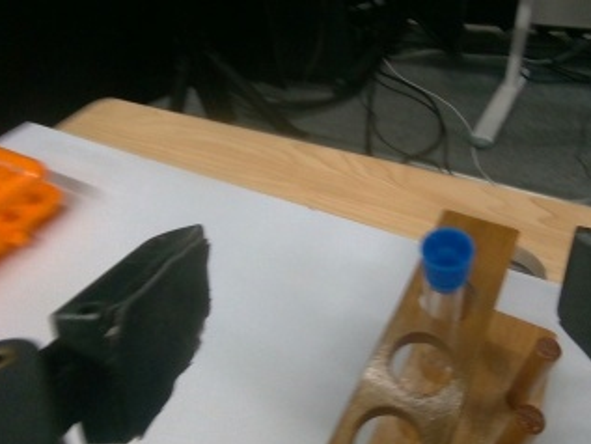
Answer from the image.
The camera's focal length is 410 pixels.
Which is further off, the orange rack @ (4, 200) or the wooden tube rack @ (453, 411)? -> The orange rack
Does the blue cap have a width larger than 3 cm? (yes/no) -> No
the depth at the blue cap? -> 12.9 cm
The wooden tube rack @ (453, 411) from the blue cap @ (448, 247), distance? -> 5.4 cm
